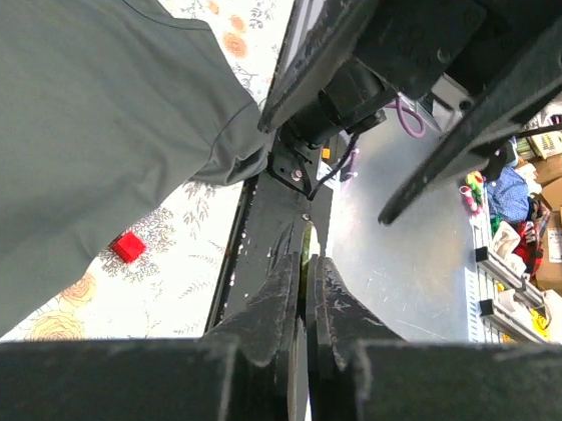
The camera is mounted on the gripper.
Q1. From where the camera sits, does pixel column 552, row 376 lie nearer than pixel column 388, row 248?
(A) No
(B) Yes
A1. (B) Yes

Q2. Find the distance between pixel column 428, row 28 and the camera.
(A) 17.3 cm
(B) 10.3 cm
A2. (A) 17.3 cm

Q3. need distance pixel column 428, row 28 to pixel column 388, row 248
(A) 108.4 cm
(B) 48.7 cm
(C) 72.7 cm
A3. (B) 48.7 cm

